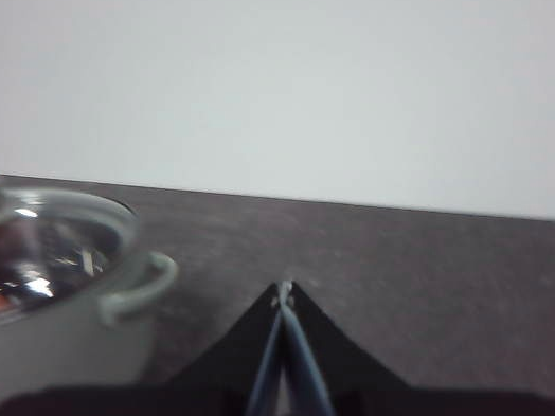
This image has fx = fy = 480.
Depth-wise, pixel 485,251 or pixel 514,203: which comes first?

pixel 485,251

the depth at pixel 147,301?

roughly 34.8 centimetres

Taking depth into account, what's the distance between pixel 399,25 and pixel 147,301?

roughly 55.8 centimetres

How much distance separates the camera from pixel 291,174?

roughly 83.0 centimetres

